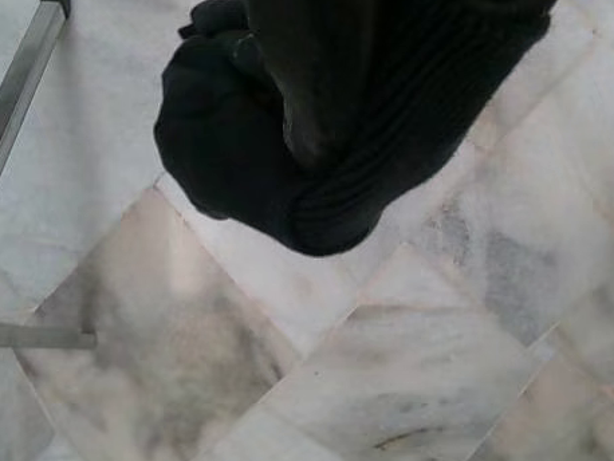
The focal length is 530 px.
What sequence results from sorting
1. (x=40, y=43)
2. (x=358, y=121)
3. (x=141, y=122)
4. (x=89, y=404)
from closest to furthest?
(x=358, y=121) → (x=40, y=43) → (x=141, y=122) → (x=89, y=404)

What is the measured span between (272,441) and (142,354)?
230 mm

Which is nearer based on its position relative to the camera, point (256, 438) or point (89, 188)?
point (89, 188)

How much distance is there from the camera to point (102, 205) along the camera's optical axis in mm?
661

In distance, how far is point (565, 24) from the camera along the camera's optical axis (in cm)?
62.6

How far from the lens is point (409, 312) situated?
738 mm

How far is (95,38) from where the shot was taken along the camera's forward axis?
599 mm

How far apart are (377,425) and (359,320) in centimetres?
17.9

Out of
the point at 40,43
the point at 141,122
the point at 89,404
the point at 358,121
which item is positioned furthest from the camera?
the point at 89,404

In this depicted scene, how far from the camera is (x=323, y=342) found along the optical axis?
29.28 inches

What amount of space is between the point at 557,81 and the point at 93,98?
0.556m

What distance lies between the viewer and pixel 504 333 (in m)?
0.760

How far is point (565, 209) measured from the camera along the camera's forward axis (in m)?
0.701

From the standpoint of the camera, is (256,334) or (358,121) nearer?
(358,121)

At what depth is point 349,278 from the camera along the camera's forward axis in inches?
28.12

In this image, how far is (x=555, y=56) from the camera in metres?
0.636

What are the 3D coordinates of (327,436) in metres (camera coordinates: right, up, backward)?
(0.032, -0.303, -0.797)

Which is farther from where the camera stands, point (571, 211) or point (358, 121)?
point (571, 211)

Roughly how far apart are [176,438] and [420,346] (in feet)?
1.219

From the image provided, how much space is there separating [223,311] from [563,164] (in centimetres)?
48.7

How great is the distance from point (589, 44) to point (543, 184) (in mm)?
180

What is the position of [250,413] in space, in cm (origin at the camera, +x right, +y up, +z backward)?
(-8.0, -26.0, -77.3)

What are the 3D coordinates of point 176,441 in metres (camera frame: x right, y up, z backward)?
(-0.185, -0.301, -0.781)
